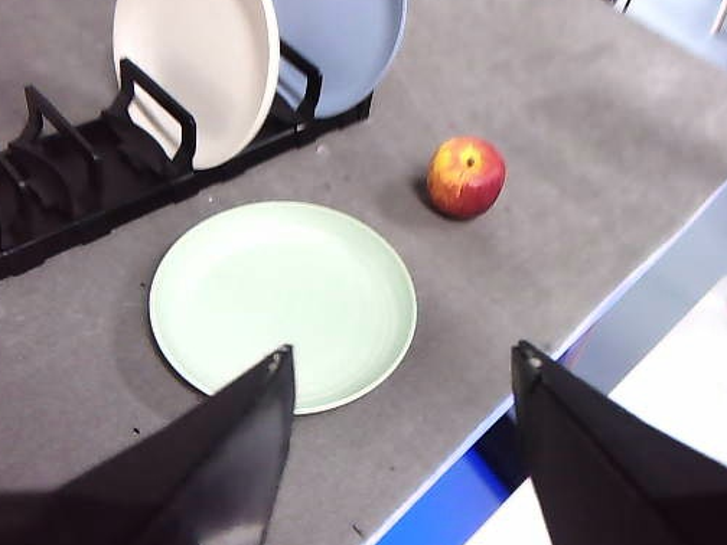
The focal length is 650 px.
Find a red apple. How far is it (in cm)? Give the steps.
Position in the image: (466, 176)
Edges: (446, 215), (483, 140)
Size in the image = sqrt((483 - 446)^2 + (215 - 140)^2) = 84 px
Actual size ≈ 7.9 cm
Distance from the camera = focal length * actual size / size in the image = 650 * 7.9 / 84 = 61.1 cm
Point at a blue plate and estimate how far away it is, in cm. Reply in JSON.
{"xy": [336, 2], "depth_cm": 65.9}
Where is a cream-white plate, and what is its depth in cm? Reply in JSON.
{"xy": [195, 38], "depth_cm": 58.6}
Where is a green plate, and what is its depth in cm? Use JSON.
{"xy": [284, 303], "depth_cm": 52.2}
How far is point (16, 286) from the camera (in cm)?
48.8
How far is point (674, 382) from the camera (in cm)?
56.0
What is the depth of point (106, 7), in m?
0.750
